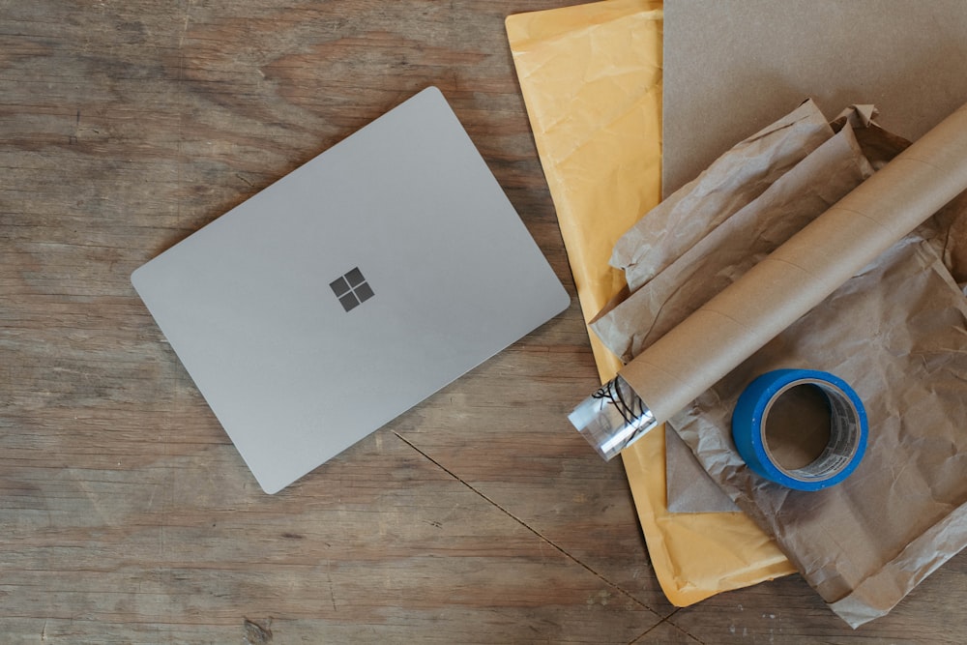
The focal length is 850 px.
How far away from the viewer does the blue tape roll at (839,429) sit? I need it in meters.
0.69 m
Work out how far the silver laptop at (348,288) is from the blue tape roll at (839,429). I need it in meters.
0.42 m
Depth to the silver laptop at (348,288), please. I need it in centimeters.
73 cm
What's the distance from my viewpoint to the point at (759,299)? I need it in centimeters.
65 cm
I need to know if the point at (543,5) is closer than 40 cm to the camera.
No
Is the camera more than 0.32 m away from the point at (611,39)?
Yes
